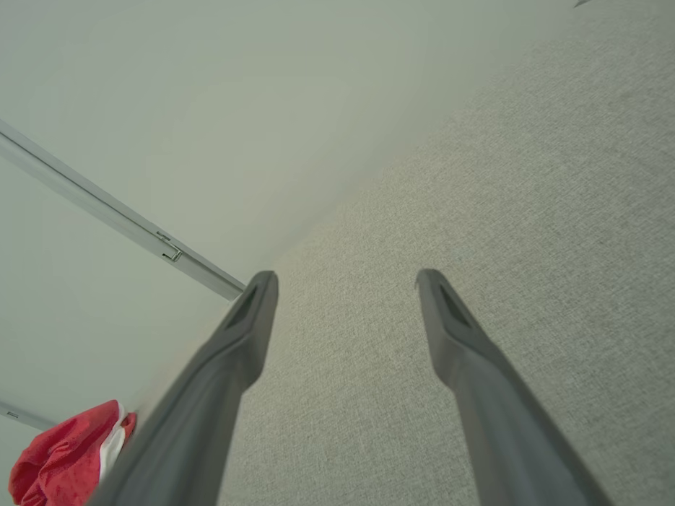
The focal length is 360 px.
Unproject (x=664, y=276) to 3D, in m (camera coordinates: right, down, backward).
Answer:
(0.147, 0.010, -0.156)

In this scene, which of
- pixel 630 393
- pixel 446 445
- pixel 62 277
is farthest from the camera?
pixel 62 277

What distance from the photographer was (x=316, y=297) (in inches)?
13.62

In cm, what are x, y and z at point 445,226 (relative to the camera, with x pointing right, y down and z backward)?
(8.3, -2.1, -27.6)

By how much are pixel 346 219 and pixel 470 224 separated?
180 mm

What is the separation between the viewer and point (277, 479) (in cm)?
24.9

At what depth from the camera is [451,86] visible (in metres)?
0.669

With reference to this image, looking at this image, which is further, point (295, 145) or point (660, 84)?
point (295, 145)

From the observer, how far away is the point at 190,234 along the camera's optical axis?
82.1cm

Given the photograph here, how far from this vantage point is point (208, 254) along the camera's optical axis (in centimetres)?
85.3

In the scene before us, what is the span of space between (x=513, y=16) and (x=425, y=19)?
157 millimetres

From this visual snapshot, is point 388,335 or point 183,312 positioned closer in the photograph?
point 388,335

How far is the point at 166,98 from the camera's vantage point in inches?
25.48

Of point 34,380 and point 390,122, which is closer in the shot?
point 390,122

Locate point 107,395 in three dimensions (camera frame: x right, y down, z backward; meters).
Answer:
(-0.725, 0.449, -1.102)

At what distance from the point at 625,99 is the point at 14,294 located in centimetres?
121.3

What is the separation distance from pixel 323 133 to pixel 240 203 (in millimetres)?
241

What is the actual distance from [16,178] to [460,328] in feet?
3.081

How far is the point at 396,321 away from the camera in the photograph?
252 mm

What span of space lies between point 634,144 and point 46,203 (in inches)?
37.79

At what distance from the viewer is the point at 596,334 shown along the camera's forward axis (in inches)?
6.45

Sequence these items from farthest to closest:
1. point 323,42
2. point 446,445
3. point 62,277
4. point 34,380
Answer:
1. point 34,380
2. point 62,277
3. point 323,42
4. point 446,445

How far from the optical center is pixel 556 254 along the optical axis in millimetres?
198
